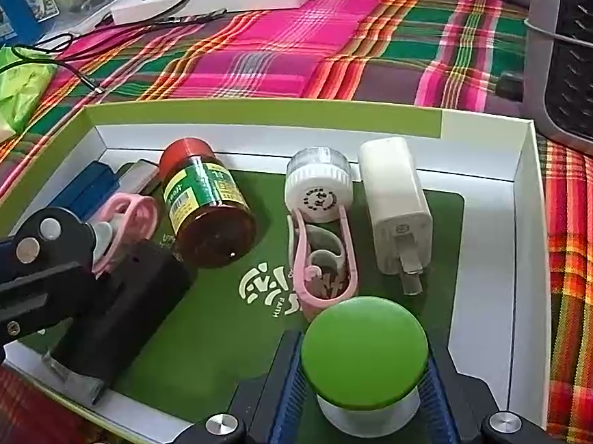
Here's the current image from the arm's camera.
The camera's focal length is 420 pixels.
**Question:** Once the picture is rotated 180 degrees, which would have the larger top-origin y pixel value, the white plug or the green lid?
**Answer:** the white plug

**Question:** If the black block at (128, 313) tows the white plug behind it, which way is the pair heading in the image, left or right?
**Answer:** left

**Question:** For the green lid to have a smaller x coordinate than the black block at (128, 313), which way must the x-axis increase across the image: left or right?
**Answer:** left

